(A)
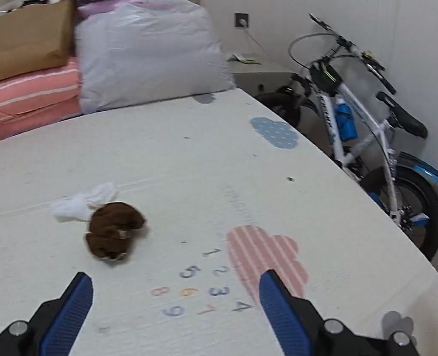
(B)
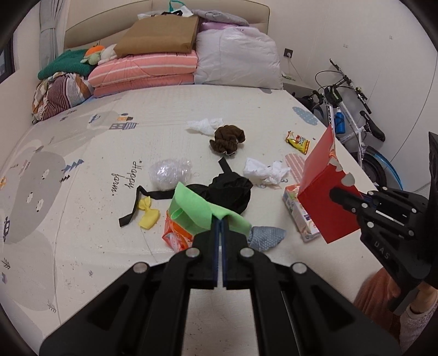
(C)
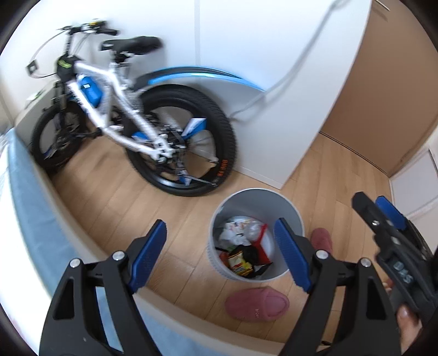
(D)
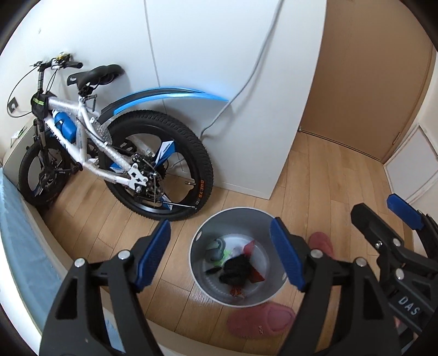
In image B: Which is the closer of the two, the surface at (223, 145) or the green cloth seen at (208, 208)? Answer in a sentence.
When the surface at (223, 145) and the green cloth seen at (208, 208) are compared by distance to the camera, the closer is the green cloth seen at (208, 208).
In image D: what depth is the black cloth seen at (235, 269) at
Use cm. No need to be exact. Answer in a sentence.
The range from the camera to the black cloth seen at (235, 269) is 46 cm.
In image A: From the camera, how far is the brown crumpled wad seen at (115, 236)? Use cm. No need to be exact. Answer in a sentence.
The brown crumpled wad seen at (115, 236) appears at a camera distance of 32 cm.
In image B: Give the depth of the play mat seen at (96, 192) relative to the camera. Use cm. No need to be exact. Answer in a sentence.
Measured from the camera, the play mat seen at (96, 192) is 30 cm away.
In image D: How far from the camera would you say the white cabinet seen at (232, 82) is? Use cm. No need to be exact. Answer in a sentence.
The camera sees the white cabinet seen at (232, 82) at a depth of 35 cm.
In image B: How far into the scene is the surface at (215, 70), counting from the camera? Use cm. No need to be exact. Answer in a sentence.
Along the camera's viewing axis, the surface at (215, 70) is 71 cm out.
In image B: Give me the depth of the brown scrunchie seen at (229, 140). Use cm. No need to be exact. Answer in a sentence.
Measured from the camera, the brown scrunchie seen at (229, 140) is 40 cm away.
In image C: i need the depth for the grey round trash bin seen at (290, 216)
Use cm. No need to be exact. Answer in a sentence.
The depth of the grey round trash bin seen at (290, 216) is 40 cm.
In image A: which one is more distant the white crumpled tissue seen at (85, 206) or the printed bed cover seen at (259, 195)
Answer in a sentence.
Between the white crumpled tissue seen at (85, 206) and the printed bed cover seen at (259, 195), the more distant from the lens is the printed bed cover.
